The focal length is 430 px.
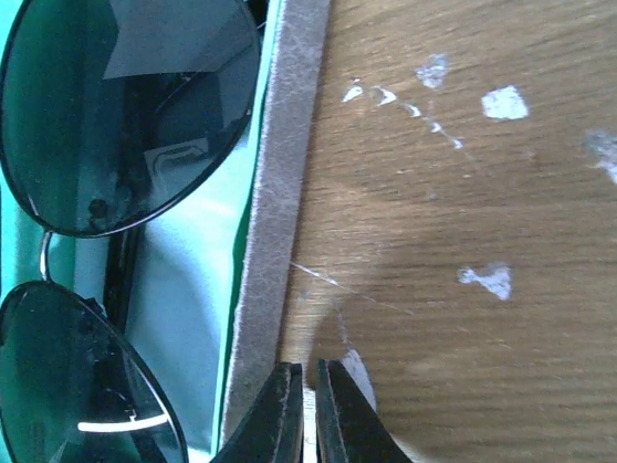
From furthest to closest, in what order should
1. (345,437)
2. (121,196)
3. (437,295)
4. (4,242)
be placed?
(4,242)
(121,196)
(437,295)
(345,437)

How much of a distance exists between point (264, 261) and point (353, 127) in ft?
0.11

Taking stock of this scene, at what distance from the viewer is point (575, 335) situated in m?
0.07

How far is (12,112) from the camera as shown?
0.386 ft

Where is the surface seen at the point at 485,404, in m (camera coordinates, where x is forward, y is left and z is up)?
(0.082, -0.034, -0.033)

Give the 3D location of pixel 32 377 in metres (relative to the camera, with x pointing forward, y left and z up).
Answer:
(0.123, 0.080, -0.042)

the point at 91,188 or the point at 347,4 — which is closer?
the point at 347,4

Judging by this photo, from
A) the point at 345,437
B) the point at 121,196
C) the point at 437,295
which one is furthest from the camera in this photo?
the point at 121,196

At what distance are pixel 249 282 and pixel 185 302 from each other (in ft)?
0.09

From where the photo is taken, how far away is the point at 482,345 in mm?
81

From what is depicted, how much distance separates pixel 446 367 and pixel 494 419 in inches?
0.50

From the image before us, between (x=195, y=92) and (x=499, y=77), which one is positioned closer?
(x=499, y=77)

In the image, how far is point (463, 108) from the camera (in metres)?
0.08

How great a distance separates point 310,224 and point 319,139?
1.8 cm

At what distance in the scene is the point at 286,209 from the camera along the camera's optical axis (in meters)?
0.09

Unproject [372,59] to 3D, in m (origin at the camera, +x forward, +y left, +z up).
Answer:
(0.084, -0.012, 0.033)

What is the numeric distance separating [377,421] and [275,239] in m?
0.04

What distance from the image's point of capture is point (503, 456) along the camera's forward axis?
0.268ft

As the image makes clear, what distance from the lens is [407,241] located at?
85 millimetres

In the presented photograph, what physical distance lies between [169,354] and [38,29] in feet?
0.30

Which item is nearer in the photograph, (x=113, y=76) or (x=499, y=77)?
(x=499, y=77)

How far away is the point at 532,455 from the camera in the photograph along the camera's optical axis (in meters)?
0.08

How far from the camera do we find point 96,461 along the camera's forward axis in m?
0.11
